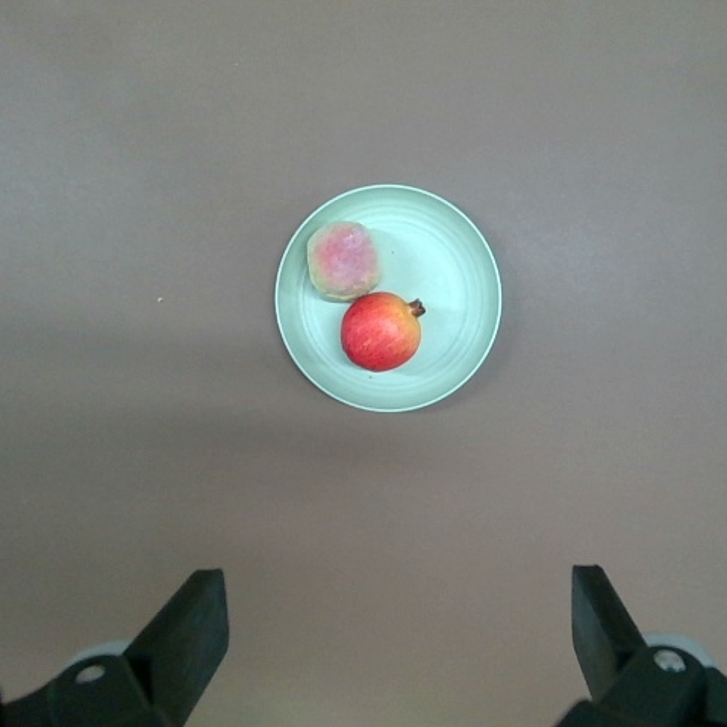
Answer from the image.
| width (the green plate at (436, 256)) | 9.1 inches |
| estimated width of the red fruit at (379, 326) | 3.0 inches |
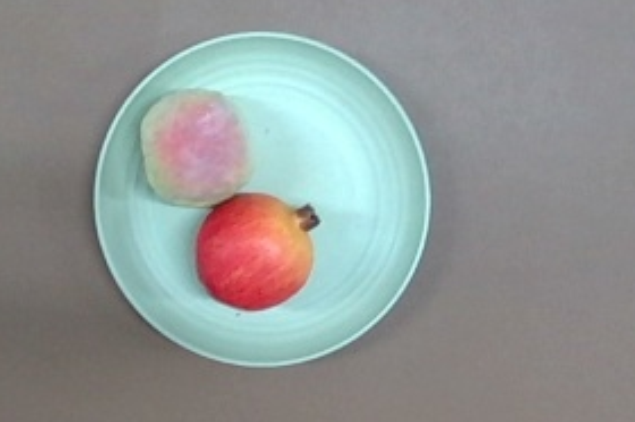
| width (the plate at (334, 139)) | 9.0 inches |
